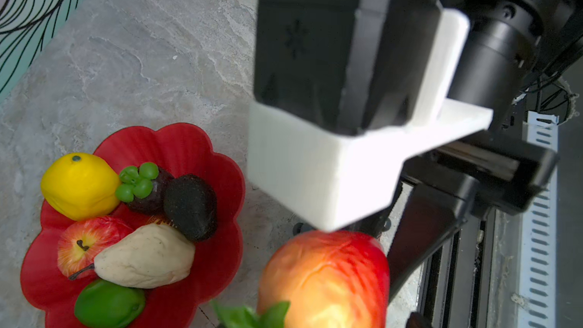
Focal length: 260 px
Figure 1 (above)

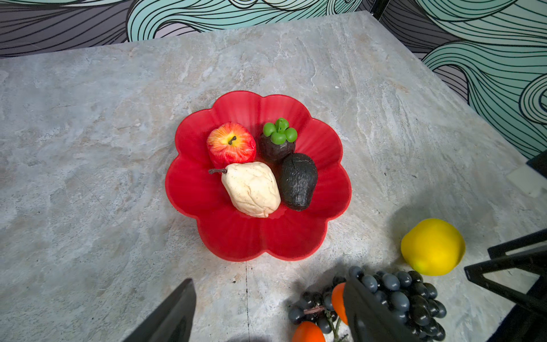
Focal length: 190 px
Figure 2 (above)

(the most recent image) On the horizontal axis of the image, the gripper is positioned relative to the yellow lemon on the left.
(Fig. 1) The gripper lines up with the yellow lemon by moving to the left.
